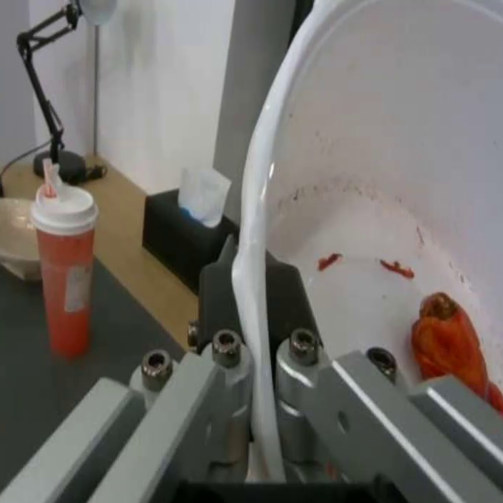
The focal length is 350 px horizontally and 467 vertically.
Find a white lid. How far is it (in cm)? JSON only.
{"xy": [69, 212], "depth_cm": 45.9}
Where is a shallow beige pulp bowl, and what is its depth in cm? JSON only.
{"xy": [1, 227], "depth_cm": 68.4}
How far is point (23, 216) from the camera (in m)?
0.71
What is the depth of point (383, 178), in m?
0.20
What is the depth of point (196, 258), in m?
0.71
